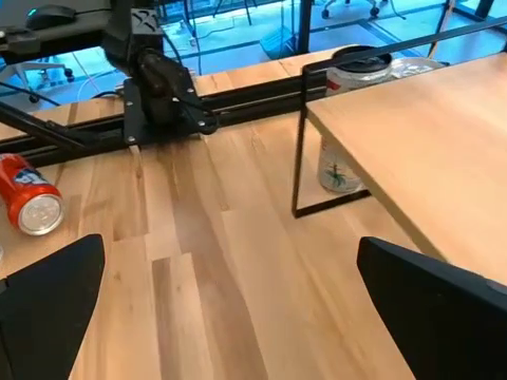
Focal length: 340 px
Is the silver canned beverage located at (359, 74) located on the left relative to the gripper in this image?
no
I need the distance from the fingertips to the can located at (16, 185). Give it in millimetres.
373 mm
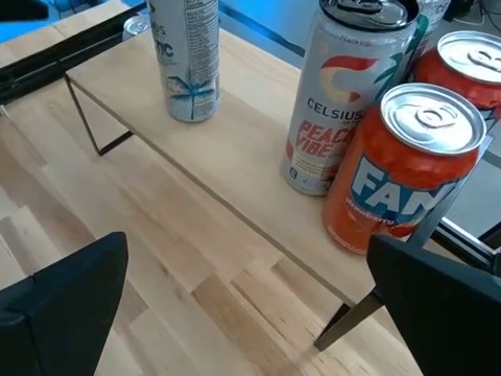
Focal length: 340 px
Is the tall white canned beverage located at (184, 19) located on the left relative to the gripper in this image?
yes
I need the distance from the fingertips to the red can located at (476, 64). Give it in millimetres.
199 mm
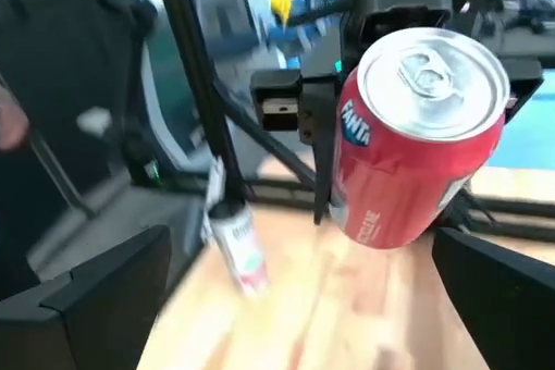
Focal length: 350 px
Is the can located at (424, 96) located on the left relative to the gripper in this image?
no
